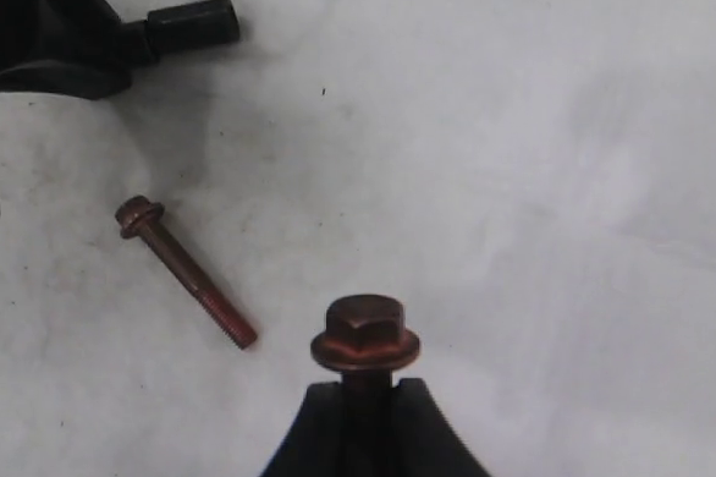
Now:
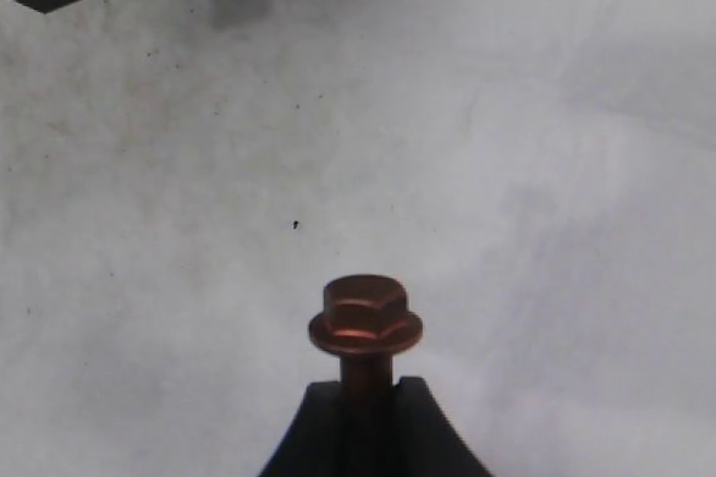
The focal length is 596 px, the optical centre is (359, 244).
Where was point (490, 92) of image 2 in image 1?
[503, 211]
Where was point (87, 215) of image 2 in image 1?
[119, 329]
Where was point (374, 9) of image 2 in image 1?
[392, 133]
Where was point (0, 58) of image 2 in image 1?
[40, 178]
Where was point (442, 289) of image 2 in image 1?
[461, 401]
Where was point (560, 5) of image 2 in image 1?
[567, 130]
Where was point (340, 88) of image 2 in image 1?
[360, 207]
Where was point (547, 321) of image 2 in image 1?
[564, 433]
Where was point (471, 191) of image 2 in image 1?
[487, 305]
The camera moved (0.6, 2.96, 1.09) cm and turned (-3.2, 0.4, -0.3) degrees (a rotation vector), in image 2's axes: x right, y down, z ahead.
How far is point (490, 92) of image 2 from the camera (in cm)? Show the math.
Match in image 1: (503, 211)
Lens distortion: small
Corrected for the turn = (503, 211) rotated by (3.2, -0.4, 0.3) degrees = (500, 178)
Shift in y = 178 - 92 = 86 px
Pixels from centre = 178 - 244 = -66 px
Depth = (focal length * move down - pixels from centre * move ahead) / shift = (596 * 2.96 - (-66) * 1.09) / 86 = (1764.16 - (-71.94)) / 86 = 1836.1 / 86 = 21.3 cm
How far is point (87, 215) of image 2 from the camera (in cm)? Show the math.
Match in image 1: (119, 329)
Lens distortion: small
Corrected for the turn = (119, 329) rotated by (3.2, -0.4, 0.3) degrees = (115, 294)
Shift in y = 294 - 215 = 79 px
Pixels from centre = 294 - 244 = 50 px
Depth = (focal length * move down - pixels from centre * move ahead) / shift = (596 * 2.96 - 50 * 1.09) / 79 = (1764.16 - 54.5) / 79 = 1709.66 / 79 = 21.6 cm
